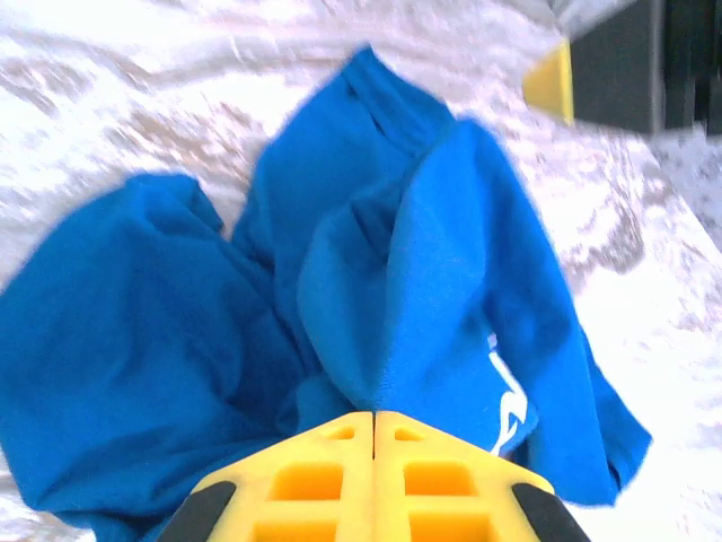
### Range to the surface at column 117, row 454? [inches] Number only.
8.7

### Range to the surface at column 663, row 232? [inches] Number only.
21.2

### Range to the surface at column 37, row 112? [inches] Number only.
11.4

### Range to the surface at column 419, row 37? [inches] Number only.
19.7

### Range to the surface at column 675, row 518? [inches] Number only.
14.3

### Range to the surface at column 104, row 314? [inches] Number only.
9.5

